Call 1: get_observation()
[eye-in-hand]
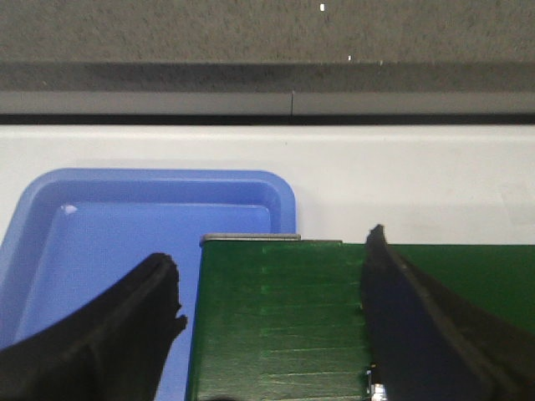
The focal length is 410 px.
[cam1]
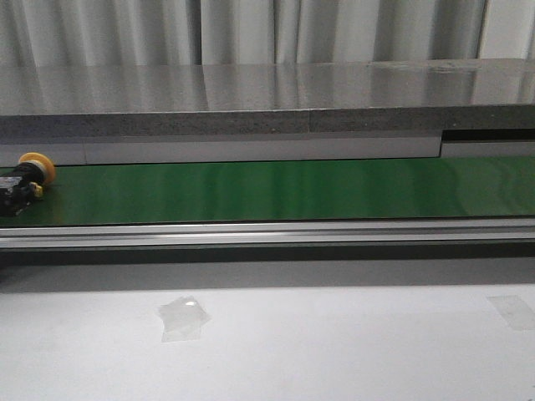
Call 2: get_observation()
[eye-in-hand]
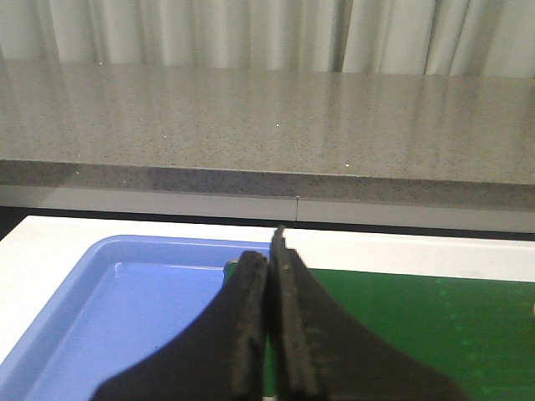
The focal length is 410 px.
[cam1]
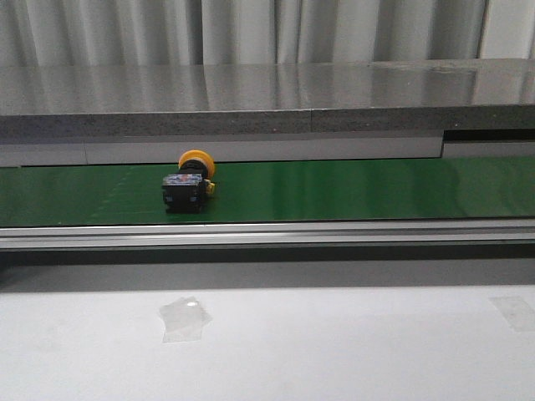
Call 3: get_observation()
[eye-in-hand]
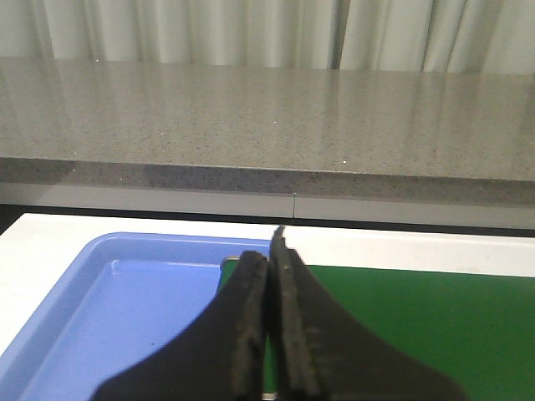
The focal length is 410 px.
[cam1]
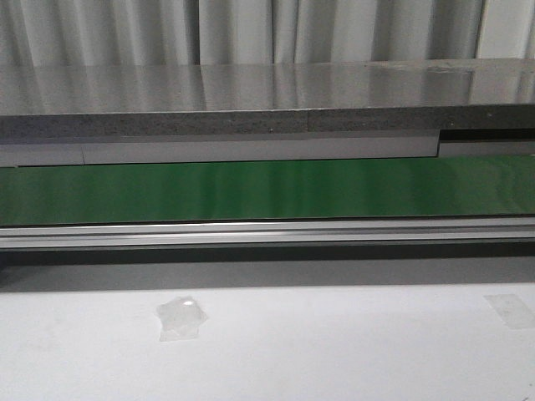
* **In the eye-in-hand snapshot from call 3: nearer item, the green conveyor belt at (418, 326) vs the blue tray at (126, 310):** green conveyor belt
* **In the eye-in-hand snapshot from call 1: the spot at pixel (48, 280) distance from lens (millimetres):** 371
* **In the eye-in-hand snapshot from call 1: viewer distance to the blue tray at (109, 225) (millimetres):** 400
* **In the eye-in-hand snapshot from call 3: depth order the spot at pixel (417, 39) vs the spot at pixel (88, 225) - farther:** spot at pixel (417, 39)
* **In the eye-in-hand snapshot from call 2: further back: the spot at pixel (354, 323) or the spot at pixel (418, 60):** spot at pixel (418, 60)
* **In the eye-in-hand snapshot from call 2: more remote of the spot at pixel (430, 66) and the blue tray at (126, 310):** spot at pixel (430, 66)
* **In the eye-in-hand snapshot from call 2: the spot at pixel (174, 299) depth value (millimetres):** 476
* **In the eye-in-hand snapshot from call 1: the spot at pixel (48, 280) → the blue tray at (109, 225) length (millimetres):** 70
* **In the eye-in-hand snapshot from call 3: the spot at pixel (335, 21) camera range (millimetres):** 1068
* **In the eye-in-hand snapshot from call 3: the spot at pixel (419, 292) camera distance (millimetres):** 398
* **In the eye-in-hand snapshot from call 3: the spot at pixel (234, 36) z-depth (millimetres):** 1105
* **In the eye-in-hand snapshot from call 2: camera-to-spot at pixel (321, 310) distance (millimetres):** 80
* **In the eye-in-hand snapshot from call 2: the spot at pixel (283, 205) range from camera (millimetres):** 607
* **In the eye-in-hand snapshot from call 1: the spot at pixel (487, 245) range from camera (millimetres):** 315
